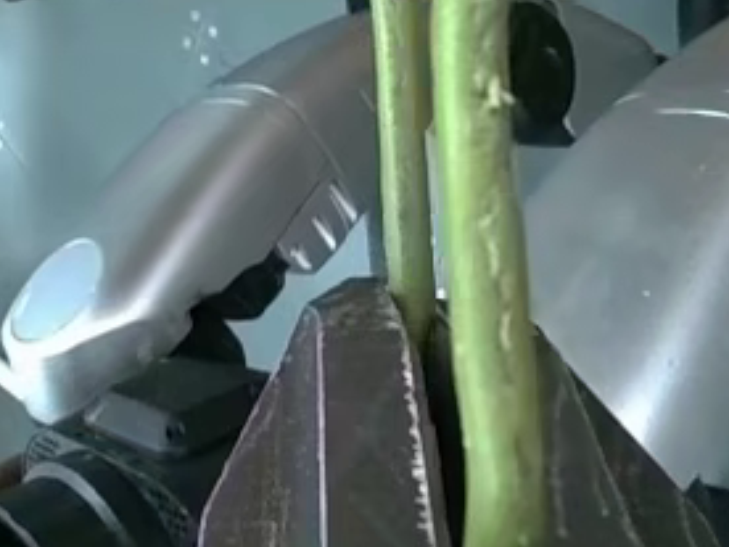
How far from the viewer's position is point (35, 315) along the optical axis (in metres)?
0.412

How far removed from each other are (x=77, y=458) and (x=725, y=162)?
199 mm

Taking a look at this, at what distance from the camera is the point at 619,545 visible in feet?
0.205

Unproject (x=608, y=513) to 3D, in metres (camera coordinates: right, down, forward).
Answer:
(0.015, 0.015, 0.065)

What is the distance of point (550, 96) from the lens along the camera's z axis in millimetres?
571

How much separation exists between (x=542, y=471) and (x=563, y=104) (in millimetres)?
532

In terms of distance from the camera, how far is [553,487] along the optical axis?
66mm

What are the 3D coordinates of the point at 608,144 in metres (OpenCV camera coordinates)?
(0.075, -0.040, 0.323)

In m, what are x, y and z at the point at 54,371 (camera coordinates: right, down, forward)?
(-0.119, 0.037, 0.397)

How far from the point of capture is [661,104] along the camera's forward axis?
328 mm

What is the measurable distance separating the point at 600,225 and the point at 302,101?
20.2cm

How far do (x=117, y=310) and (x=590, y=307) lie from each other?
0.648 ft

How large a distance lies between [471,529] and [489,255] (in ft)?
0.053

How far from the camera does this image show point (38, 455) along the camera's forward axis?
0.305 m

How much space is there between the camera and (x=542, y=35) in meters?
0.571

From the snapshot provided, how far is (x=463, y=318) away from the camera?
0.064m

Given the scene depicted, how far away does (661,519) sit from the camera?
0.065 m
